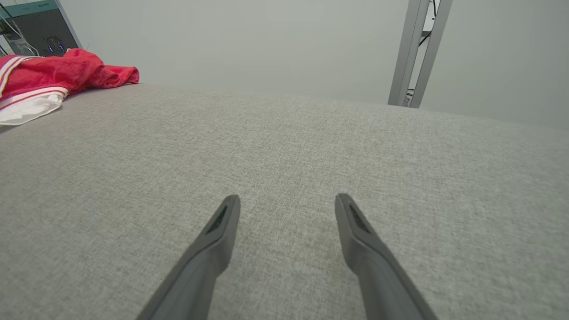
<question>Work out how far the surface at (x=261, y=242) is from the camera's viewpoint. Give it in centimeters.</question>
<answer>roughly 10.6 centimeters</answer>
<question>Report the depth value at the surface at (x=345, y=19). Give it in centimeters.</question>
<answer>roughly 47.2 centimeters</answer>
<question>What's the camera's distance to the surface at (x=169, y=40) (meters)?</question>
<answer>roughly 0.655 meters</answer>
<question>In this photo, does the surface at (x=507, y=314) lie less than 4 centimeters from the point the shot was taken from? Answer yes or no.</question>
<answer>no</answer>
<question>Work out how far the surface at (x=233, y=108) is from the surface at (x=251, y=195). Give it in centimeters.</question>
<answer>roughly 14.1 centimeters</answer>
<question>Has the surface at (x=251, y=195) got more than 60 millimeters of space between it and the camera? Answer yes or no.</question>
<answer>yes</answer>
